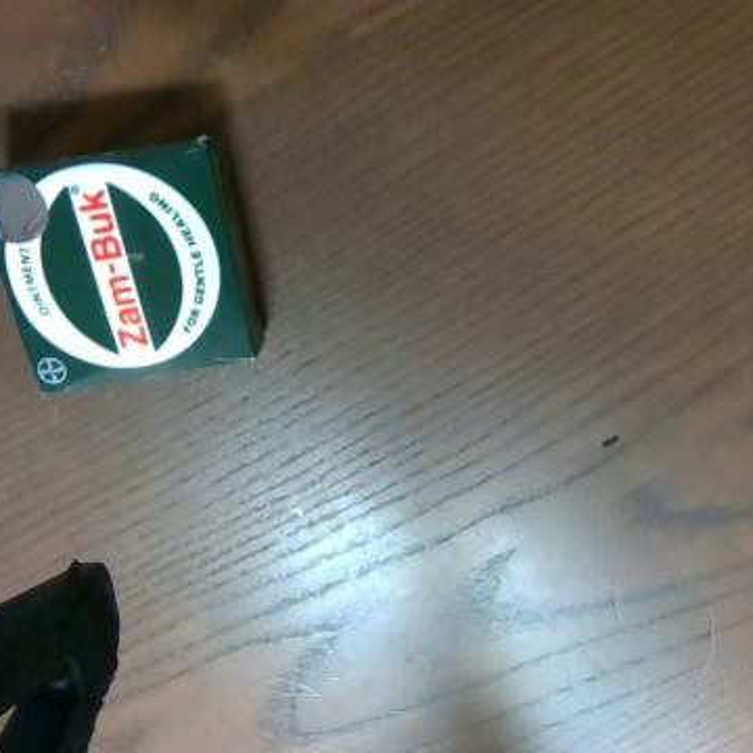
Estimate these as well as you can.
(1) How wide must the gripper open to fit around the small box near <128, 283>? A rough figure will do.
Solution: 6 centimeters
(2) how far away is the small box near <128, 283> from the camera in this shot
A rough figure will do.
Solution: 18 centimeters
